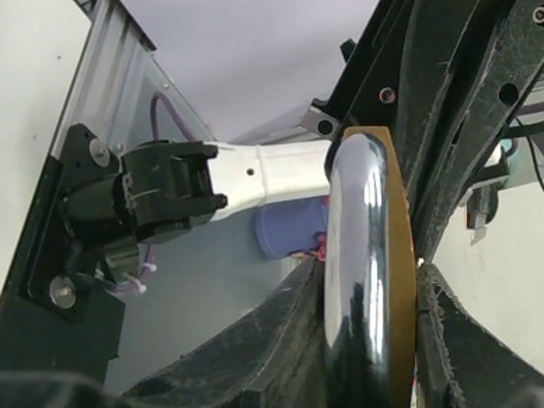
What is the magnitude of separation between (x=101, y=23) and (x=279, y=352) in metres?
0.737

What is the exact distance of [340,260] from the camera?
10.2 cm

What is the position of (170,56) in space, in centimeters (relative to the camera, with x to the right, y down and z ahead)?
(-13.2, -19.9, 86.3)

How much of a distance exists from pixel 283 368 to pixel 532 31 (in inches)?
6.97

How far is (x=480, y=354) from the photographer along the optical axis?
0.272ft

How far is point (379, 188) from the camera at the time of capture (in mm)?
107

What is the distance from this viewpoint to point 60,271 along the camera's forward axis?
0.590 meters

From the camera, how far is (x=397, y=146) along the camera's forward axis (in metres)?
0.197

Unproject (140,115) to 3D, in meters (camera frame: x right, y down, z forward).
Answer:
(-0.154, -0.108, 0.785)

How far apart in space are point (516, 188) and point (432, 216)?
2806 millimetres

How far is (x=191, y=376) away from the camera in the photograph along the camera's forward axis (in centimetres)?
8.1

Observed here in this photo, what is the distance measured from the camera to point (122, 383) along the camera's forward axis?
63.6 cm

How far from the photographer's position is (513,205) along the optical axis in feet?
8.912

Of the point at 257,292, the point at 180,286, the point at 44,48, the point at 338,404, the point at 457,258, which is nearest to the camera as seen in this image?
the point at 338,404

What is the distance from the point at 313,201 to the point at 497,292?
184.7 centimetres

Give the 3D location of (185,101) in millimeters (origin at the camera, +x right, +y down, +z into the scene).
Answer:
(-118, -147, 911)

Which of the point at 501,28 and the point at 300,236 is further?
the point at 300,236

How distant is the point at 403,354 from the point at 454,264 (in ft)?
9.014

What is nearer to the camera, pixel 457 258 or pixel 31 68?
pixel 31 68

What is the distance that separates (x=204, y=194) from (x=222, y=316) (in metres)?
0.329

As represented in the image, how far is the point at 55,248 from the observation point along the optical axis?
588mm

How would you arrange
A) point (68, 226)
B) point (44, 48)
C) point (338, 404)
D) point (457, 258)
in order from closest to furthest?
point (338, 404) < point (68, 226) < point (44, 48) < point (457, 258)

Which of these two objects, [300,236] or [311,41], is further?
[300,236]
